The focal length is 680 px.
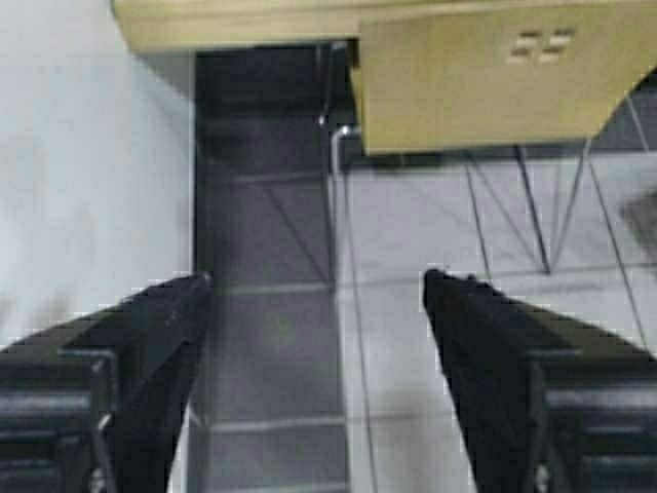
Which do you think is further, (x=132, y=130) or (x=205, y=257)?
(x=205, y=257)

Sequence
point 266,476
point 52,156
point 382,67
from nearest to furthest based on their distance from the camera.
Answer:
point 52,156, point 382,67, point 266,476

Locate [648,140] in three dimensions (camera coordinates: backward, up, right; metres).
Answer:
(-1.496, 0.275, 0.703)

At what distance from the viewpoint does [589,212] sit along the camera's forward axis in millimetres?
1427

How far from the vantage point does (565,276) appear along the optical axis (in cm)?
136.7

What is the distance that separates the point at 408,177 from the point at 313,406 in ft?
1.751

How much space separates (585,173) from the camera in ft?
4.826

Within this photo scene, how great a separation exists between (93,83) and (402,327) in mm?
803

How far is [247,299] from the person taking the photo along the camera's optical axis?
1.347 metres

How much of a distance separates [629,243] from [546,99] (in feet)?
2.064

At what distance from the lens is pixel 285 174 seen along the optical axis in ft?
4.809

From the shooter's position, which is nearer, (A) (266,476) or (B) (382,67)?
(B) (382,67)

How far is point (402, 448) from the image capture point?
1.232 meters

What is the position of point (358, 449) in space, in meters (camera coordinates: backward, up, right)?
(-1.233, -0.334, 0.055)

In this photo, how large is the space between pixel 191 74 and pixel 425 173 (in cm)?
52.7

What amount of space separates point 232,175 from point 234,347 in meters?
0.387

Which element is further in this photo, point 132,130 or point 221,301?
point 221,301

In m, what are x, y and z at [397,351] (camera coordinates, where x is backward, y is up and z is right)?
(-1.307, -0.166, 0.133)

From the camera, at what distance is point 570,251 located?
54.74 inches

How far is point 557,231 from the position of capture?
1.410 m

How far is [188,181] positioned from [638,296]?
0.896m

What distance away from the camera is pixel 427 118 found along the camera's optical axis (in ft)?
2.954

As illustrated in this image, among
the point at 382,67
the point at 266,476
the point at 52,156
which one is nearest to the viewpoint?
the point at 52,156
